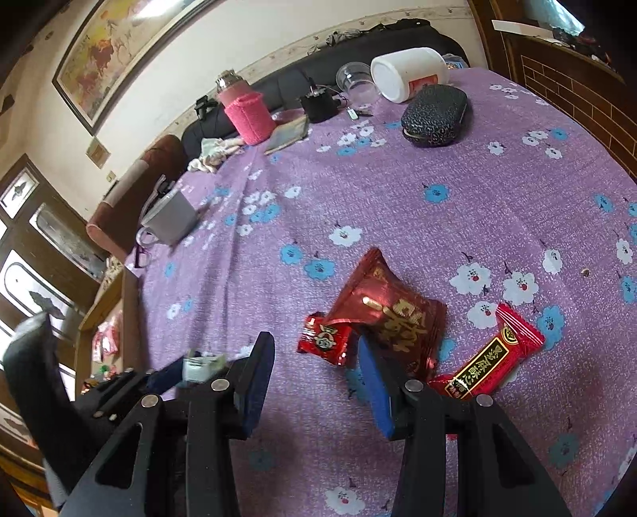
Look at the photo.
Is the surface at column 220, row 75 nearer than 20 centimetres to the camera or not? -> no
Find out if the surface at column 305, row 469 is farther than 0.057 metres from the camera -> yes
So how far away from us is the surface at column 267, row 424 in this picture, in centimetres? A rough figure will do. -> 14 centimetres
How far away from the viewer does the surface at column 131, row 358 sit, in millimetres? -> 215 millimetres
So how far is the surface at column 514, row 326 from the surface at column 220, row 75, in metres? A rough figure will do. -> 0.58 metres
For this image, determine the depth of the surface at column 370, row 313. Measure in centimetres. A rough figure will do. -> 12 centimetres
